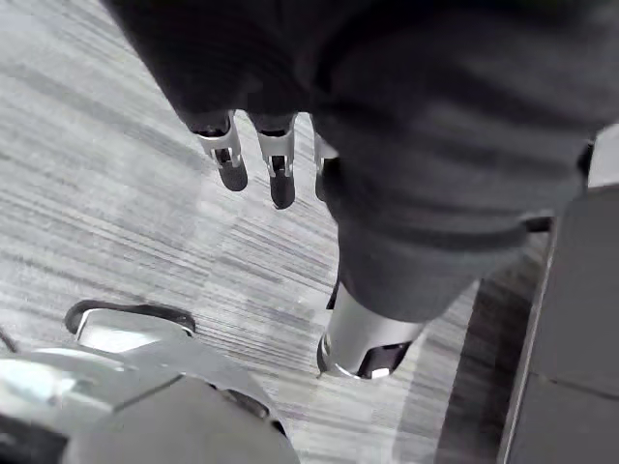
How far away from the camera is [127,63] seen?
1.750 ft

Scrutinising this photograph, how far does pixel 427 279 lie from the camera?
0.070m

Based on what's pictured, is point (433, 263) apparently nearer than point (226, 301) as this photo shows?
Yes

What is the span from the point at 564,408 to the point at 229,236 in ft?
2.194

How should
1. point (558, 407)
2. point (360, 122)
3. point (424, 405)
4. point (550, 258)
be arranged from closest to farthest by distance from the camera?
1. point (360, 122)
2. point (558, 407)
3. point (550, 258)
4. point (424, 405)

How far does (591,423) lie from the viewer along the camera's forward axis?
447 mm

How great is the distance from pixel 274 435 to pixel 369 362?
0.111 metres

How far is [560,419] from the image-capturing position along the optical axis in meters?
0.483

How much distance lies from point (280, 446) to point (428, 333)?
737 millimetres

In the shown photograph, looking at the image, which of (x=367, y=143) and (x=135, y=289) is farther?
(x=135, y=289)

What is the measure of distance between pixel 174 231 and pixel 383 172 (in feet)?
1.896

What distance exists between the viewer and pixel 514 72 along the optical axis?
4.3 cm

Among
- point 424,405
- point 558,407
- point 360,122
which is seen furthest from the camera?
point 424,405

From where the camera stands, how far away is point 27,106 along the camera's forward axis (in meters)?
0.477

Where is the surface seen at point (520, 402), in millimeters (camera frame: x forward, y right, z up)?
(542, 376, -298)

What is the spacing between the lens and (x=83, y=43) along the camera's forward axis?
0.508m

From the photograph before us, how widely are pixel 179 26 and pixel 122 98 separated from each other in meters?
0.600

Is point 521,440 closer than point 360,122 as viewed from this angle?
No

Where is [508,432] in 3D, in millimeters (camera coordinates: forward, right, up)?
(538, 351, -351)

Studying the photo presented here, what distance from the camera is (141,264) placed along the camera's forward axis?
0.540m

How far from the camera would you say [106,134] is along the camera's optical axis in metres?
0.521

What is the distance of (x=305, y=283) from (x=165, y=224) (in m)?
0.309

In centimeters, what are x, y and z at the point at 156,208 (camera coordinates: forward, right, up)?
(55.1, -30.3, 6.3)
